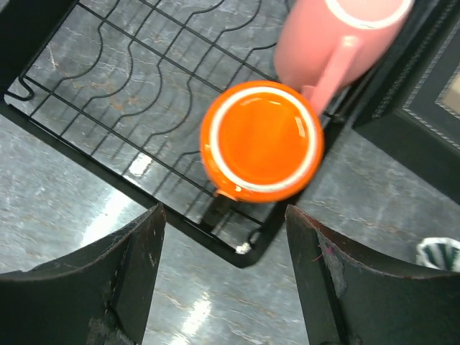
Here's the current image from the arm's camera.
Q: Does dragging the pink mug @ column 333, row 39 rightward take it away from the middle of the image?
A: yes
Q: Does moving the orange mug @ column 262, row 138 rightward, as the camera sees it, eat into the gap between it and the pink mug @ column 333, row 39?
A: yes
Q: If you crop this photo from the bottom edge upward, is the pink mug @ column 333, row 39 the last of the two to be cut away, compared with the orange mug @ column 262, row 138?
A: yes
